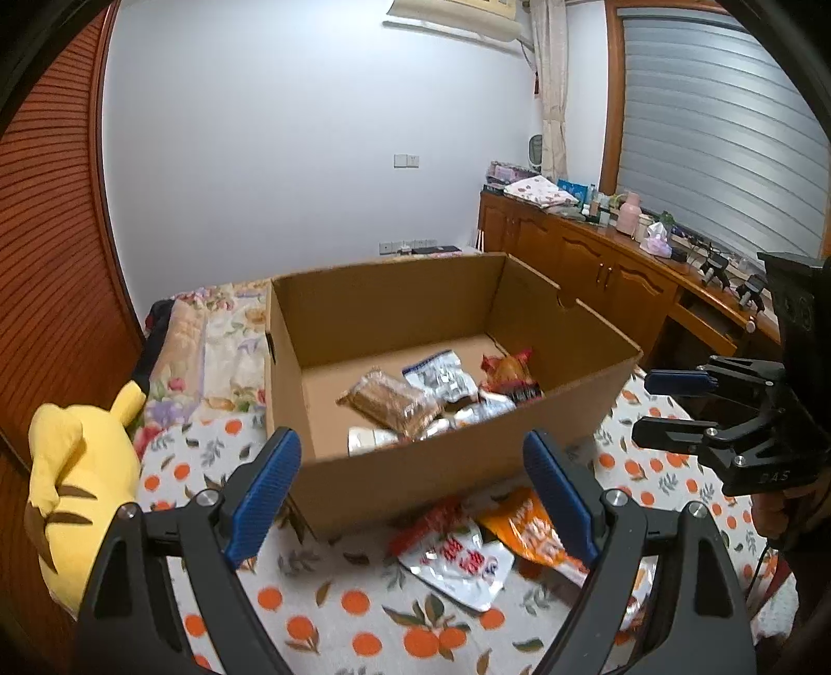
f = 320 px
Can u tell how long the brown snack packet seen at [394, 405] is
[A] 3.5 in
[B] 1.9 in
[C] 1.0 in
[A]
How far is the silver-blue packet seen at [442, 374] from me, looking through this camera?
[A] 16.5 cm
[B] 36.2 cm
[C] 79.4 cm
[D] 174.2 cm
[B]
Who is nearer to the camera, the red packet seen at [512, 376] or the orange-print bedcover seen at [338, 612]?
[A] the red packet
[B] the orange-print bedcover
[B]
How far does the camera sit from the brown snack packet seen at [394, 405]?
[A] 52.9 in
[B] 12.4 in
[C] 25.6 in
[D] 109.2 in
[B]
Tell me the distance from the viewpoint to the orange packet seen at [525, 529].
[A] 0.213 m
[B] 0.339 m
[A]
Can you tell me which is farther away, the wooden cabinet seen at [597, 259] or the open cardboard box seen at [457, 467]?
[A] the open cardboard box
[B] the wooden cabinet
[B]
